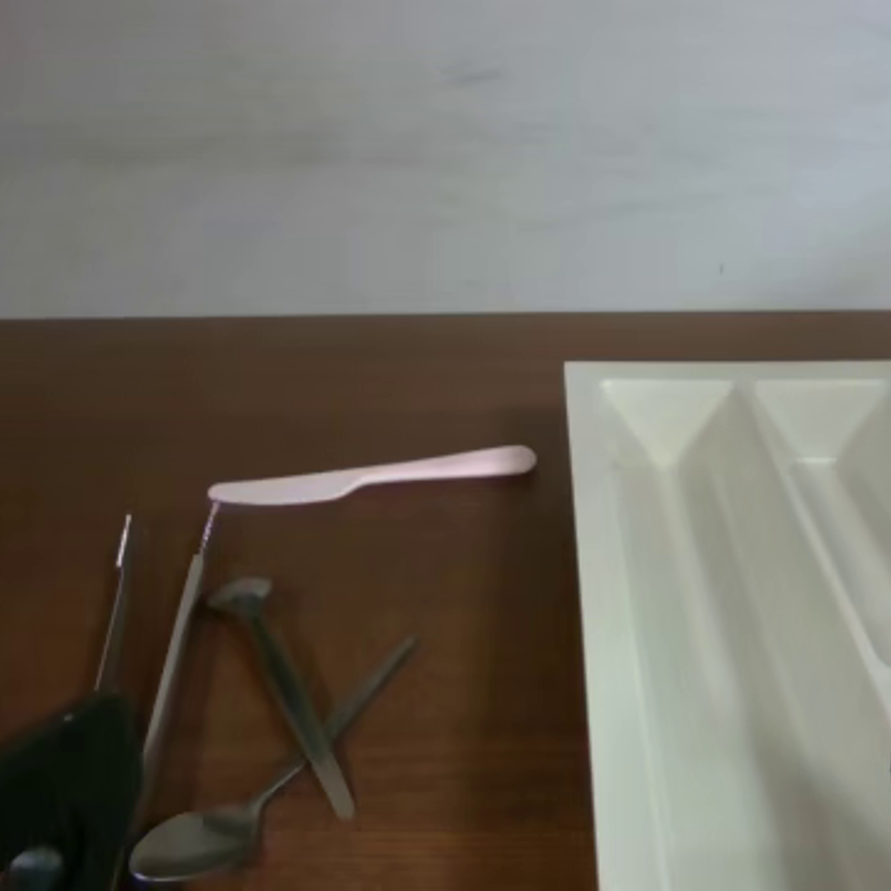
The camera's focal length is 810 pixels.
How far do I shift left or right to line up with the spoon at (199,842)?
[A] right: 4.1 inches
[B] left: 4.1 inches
B
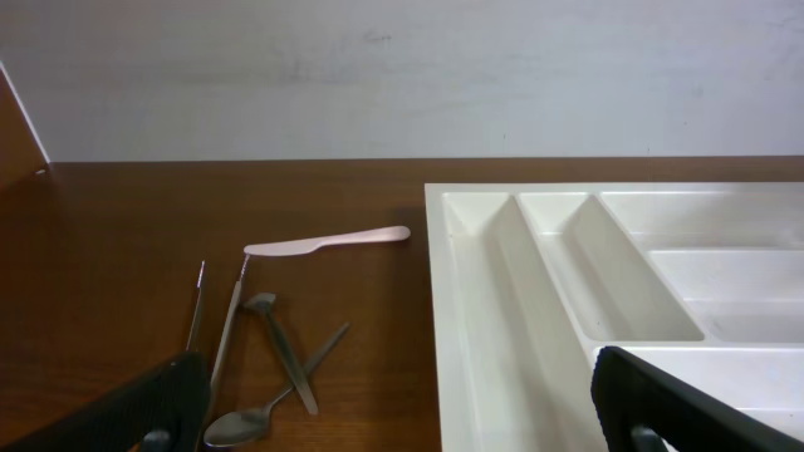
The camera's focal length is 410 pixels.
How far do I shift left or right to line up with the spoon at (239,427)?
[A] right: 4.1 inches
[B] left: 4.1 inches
B
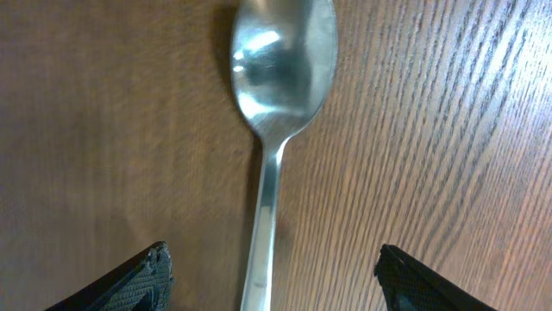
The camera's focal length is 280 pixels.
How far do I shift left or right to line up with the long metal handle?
left: 0.4 inches
